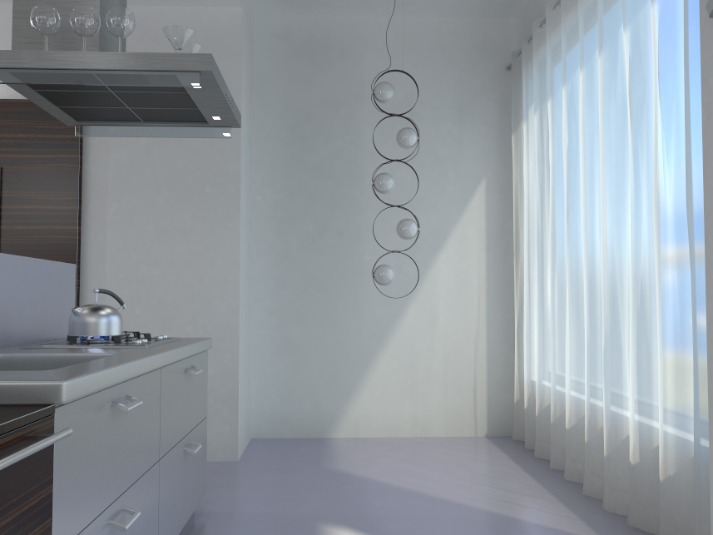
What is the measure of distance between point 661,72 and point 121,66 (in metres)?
2.31

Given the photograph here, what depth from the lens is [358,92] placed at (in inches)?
242

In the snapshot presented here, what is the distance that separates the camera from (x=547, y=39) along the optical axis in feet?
16.2

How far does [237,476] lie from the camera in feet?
15.3

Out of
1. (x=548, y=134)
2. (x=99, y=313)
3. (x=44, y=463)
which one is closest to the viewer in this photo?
(x=44, y=463)

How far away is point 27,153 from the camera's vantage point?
5113 millimetres

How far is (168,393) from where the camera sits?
118 inches

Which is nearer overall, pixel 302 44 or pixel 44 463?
pixel 44 463

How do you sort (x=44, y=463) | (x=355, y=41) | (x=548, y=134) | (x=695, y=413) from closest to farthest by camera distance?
(x=44, y=463) < (x=695, y=413) < (x=548, y=134) < (x=355, y=41)

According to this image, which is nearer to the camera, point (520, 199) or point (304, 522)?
point (304, 522)

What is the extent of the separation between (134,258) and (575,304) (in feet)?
9.76

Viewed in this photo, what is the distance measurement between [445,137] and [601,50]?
2.29 m

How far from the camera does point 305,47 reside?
6.15m

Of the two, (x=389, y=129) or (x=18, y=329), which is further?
(x=389, y=129)

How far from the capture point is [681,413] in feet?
10.3

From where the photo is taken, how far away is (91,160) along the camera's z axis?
519 cm

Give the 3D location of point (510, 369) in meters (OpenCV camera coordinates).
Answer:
(1.27, 0.84, 6.08)

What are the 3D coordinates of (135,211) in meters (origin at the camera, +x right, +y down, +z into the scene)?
(-1.55, -0.39, 5.18)

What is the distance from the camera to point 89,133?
3.90 meters

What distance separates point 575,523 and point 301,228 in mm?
3286

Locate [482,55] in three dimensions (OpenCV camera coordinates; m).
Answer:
(1.07, -1.79, 6.20)

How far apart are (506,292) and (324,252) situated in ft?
5.08

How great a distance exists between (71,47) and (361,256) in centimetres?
324
